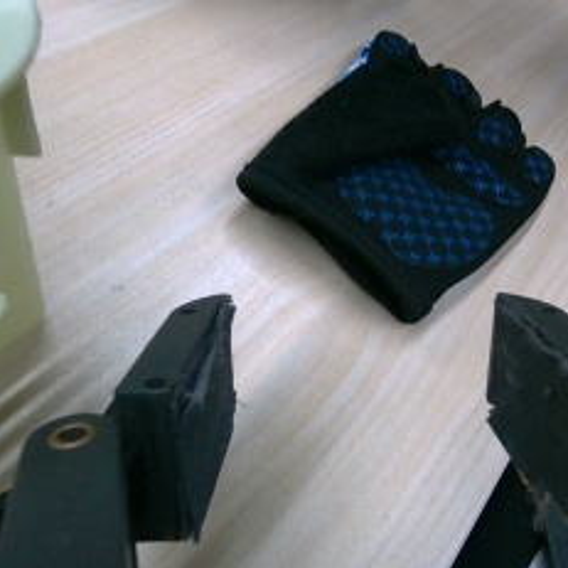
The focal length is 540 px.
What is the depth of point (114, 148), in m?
0.16
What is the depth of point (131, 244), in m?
0.15
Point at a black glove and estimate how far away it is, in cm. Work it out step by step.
Position in the image: (399, 168)
Edge pixels: (322, 97), (484, 259)
Apparent size = √((484 − 322)² + (259 − 97)²) = 229 px
Real size ≈ 7.4 cm
Distance = focal length × real size ÷ apparent size = 540 × 7.4 ÷ 229 = 17.4 cm
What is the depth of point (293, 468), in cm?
13.0
